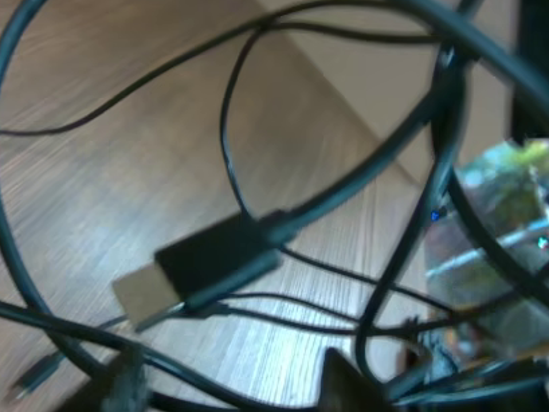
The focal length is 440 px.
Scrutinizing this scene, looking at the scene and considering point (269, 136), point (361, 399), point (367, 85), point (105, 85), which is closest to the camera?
point (361, 399)

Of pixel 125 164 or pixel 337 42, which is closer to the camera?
pixel 125 164

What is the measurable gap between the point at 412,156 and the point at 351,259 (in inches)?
15.90

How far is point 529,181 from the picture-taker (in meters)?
2.380

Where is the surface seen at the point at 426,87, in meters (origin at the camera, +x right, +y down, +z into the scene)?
(0.280, -0.220, 0.837)

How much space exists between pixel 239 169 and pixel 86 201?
0.683ft

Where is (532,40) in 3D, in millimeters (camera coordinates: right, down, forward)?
(68, -44, 122)

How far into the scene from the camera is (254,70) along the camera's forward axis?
66.1cm

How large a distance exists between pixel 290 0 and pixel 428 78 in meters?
0.290

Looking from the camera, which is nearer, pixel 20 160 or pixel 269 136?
pixel 20 160

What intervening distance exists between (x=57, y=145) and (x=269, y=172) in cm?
27.3

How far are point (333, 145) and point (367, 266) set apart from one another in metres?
0.219

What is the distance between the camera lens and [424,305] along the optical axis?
70.2 cm

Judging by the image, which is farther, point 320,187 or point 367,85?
point 367,85

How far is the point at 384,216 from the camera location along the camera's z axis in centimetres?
75.1

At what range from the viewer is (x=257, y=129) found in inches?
23.13

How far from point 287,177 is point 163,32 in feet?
0.791

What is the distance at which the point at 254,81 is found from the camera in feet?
2.116

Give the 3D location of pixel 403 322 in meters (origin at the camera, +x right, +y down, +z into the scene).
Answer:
(0.180, 0.165, 0.626)

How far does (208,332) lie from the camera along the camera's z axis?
37.1 cm

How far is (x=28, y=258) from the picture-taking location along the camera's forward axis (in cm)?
28.7

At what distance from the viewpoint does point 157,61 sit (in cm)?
49.8

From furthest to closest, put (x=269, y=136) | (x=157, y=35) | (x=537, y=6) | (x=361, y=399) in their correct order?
(x=269, y=136), (x=157, y=35), (x=537, y=6), (x=361, y=399)
